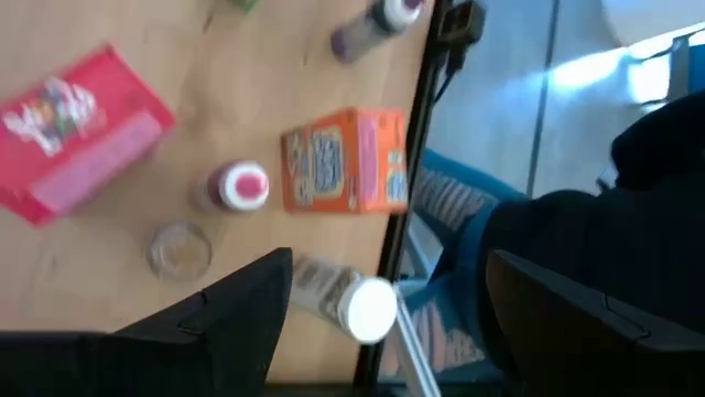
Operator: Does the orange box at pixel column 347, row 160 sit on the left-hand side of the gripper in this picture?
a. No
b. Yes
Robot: b
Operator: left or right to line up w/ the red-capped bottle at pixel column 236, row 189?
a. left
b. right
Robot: a
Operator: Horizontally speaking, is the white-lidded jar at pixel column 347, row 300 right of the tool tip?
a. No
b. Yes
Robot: a
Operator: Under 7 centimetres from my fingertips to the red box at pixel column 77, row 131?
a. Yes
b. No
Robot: b
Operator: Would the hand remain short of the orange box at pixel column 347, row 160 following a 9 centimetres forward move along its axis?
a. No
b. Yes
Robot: b
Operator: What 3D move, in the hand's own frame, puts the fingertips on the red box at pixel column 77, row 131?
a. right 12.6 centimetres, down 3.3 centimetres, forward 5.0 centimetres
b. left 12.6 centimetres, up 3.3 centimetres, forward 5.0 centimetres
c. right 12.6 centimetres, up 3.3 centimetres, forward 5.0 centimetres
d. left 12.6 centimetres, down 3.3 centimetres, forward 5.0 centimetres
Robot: b
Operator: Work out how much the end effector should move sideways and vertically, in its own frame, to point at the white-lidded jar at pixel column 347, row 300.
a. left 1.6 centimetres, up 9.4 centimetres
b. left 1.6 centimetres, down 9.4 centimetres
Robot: b
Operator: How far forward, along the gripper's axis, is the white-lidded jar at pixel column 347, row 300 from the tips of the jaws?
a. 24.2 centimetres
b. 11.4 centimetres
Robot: b
